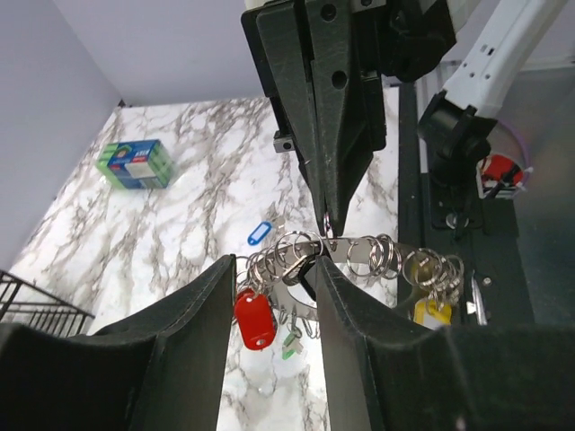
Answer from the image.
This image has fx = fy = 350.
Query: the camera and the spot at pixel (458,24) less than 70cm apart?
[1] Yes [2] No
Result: [1]
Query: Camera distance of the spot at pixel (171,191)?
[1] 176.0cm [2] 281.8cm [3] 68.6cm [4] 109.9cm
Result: [3]
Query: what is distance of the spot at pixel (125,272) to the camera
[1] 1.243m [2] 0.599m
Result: [2]
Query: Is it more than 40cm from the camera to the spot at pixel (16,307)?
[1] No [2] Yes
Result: [2]
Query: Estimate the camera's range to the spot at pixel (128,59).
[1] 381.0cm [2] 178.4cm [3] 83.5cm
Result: [3]
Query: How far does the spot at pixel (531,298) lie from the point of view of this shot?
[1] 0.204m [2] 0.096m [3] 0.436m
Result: [3]
